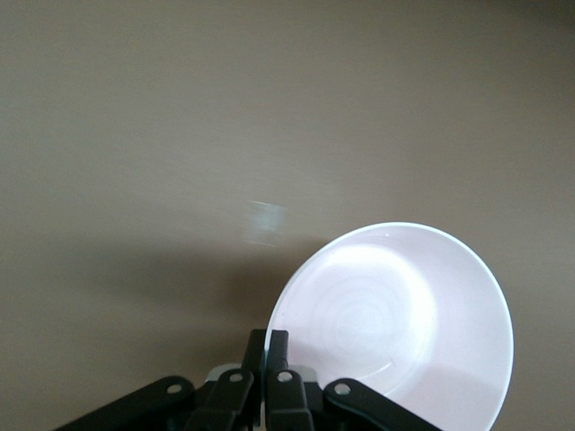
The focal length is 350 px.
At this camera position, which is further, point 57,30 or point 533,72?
point 533,72

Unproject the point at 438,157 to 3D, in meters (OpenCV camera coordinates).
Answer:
(0.108, -0.045, 0.252)

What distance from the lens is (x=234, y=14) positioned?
233mm

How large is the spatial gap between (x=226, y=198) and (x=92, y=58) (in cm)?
12.5

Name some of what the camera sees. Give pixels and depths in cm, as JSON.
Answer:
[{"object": "pale bowl", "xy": [404, 320], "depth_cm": 19.4}]

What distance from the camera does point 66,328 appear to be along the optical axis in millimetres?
226

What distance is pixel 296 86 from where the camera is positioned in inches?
9.40

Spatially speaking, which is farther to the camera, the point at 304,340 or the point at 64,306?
the point at 64,306

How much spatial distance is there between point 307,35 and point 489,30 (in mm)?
135

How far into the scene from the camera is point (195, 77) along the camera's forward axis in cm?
23.1

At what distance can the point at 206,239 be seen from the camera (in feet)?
0.772

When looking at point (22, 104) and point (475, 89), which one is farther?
point (475, 89)

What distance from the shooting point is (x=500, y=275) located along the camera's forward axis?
0.261 m

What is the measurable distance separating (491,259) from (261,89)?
209 mm

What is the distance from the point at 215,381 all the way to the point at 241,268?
12.0cm

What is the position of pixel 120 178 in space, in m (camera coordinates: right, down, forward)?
(-0.112, -0.027, 0.228)

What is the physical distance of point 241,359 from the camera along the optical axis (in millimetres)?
241

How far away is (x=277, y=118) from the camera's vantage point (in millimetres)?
238
